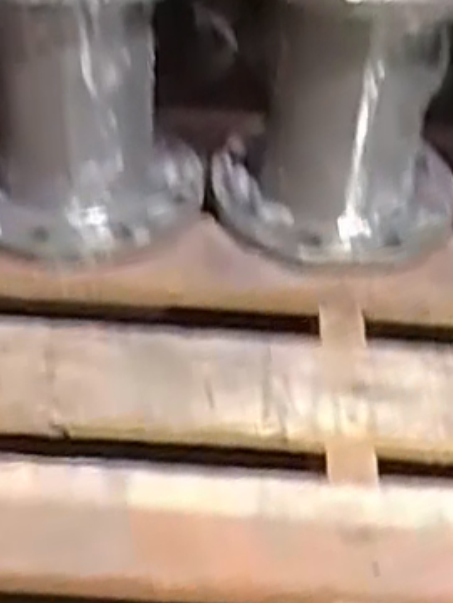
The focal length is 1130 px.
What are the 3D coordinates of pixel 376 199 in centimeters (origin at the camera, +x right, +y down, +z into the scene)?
(12.5, -8.4, 95.9)

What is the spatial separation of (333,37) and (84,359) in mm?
299

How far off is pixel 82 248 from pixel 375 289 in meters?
0.243

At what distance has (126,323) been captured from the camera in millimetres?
914

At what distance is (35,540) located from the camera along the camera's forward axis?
2.397ft

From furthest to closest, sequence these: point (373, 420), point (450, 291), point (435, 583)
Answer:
point (450, 291)
point (373, 420)
point (435, 583)

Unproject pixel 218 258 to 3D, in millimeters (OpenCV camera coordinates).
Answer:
(-7, -35, 948)

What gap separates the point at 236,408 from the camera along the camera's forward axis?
32.08 inches

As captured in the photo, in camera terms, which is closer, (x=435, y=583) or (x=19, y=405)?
(x=435, y=583)

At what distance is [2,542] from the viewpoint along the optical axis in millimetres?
728

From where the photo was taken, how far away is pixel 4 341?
0.875m

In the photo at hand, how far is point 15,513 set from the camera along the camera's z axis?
0.747 meters

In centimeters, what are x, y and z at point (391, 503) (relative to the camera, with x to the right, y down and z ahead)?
(11.2, 13.7, 75.8)

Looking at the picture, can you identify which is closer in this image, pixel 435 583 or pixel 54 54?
pixel 435 583

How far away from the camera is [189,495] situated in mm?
771

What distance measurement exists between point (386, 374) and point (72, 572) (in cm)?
28.6

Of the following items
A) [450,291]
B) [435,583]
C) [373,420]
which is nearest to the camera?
[435,583]

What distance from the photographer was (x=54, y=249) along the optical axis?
953mm

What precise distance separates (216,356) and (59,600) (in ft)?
0.753

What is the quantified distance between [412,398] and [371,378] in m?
0.034

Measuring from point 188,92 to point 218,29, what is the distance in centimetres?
6.7

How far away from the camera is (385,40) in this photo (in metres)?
0.848

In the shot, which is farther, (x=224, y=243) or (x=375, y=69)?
(x=224, y=243)
